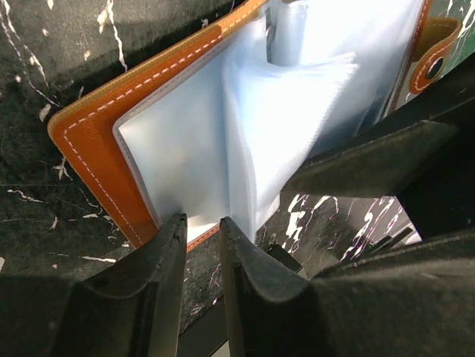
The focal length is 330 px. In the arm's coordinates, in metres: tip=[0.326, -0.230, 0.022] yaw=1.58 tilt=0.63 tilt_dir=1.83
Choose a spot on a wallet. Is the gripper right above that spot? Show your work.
Wallet: pixel (188, 138)
Where the gripper would land: (198, 218)
Offset right in the image ≈ -0.006 m
Offset up in the image ≈ 0.047 m
Image right, in the arm's axes = (cos(yaw), sin(yaw)) = (cos(1.58), sin(1.58)) = (-0.009, 1.000)
Image up, in the arm's axes = (-sin(yaw), cos(yaw)) = (-1.000, -0.009)
Move = offset right · image right + offset up · image up = -0.006 · (-0.009, 1.000) + 0.047 · (-1.000, -0.009) = (-0.047, -0.006) m
Target = tip + move = (0.326, -0.230) + (-0.047, -0.006) = (0.279, -0.236) m
Distance to move = √((-0.047)² + (-0.006)²) = 0.047 m
Lined up (within 0.02 m)? 0.047 ≥ 0.02, so no
